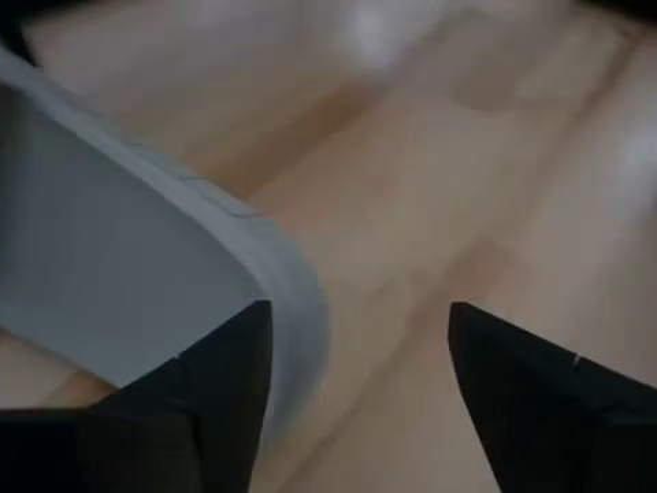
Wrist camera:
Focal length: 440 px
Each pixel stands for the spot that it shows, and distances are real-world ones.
Distance of point (40, 214) relative to point (359, 100)? Tell me briefly. Approximately 23.4 cm.
What's the range from the camera to point (40, 214)? Tell me briefly. I'd say 16.3 cm.
How far from the camera would you say point (119, 344) is? Tell me briefly. I'd say 17.1 cm.
closer to camera: point (359, 100) or point (607, 204)? Tell me briefly. Should be point (607, 204).
If I'm looking through this camera, how far away is point (645, 219)? Tell me briefly. It's 27.8 cm away.
Which of these is closer to the viewer: point (311, 299) or point (249, 115)? Tell me briefly. Point (311, 299) is nearer.
What's the spatial distance between point (311, 299) and point (249, 115)? Tell me briefly. Somewhere around 20.8 cm.
